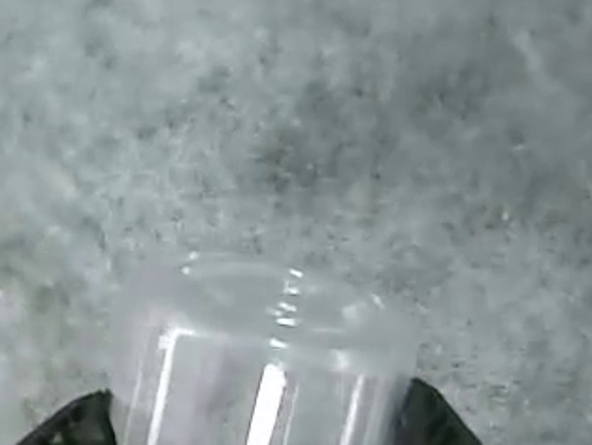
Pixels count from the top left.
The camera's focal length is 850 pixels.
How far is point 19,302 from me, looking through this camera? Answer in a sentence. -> The depth of point 19,302 is 17.6cm.
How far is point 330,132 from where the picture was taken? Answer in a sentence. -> In camera coordinates, point 330,132 has a depth of 16.8cm.
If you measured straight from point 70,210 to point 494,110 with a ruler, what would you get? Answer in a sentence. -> As the crow flies, point 70,210 to point 494,110 is 8.7cm.
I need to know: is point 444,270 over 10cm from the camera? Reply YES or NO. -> YES
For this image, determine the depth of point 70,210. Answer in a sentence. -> Point 70,210 appears at a camera distance of 17.4cm.
